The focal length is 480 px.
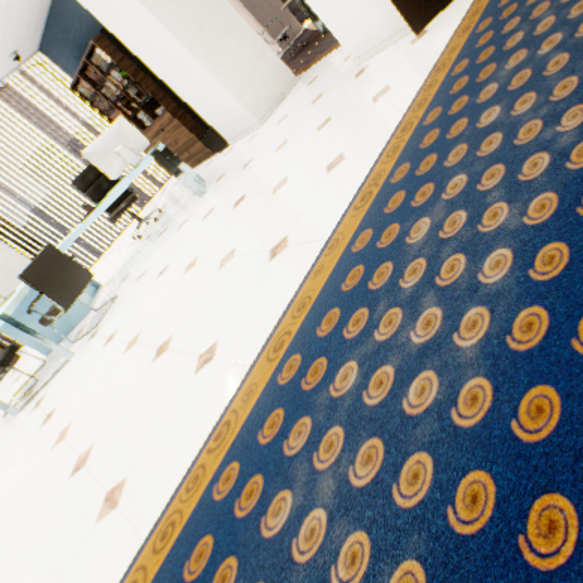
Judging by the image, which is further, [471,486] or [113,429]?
[113,429]

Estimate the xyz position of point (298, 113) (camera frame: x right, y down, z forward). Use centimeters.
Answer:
(10, -197, 515)

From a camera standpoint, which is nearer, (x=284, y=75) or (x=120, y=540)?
(x=120, y=540)

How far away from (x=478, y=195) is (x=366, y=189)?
0.88m

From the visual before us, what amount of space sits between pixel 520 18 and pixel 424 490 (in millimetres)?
2534

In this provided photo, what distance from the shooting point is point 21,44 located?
7.74 meters

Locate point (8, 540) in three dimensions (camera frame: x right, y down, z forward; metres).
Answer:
(-1.58, 1.40, 3.20)

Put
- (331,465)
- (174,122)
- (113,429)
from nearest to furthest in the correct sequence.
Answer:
1. (331,465)
2. (113,429)
3. (174,122)

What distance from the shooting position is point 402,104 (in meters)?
2.95

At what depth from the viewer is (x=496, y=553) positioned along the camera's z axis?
950mm

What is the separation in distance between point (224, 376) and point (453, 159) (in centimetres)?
147

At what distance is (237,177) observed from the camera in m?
5.27

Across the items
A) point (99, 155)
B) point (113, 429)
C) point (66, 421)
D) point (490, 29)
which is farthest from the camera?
point (99, 155)

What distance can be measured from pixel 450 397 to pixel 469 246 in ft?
1.85

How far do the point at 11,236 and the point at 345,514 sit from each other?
66.0 metres

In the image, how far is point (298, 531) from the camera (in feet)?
4.63

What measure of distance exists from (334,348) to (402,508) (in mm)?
714

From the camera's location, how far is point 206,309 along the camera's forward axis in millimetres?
3229

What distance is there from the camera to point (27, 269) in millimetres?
5111

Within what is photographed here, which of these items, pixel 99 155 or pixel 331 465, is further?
pixel 99 155

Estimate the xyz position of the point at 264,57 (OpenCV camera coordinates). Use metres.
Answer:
(-0.35, -3.19, 6.37)

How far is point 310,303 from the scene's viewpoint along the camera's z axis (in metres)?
2.18

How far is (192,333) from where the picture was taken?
3.13 m
